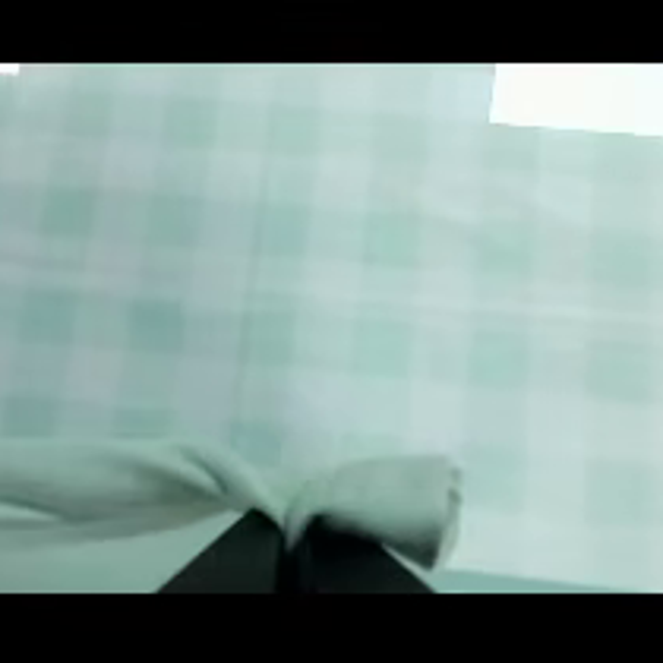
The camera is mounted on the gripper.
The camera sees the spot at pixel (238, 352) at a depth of 0.505 m.
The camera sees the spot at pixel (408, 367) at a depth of 0.503 m.
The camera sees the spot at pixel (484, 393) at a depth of 0.501 m.
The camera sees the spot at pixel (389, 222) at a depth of 0.536 m.
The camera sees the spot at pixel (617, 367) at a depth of 0.498 m.
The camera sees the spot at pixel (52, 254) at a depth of 0.522 m.
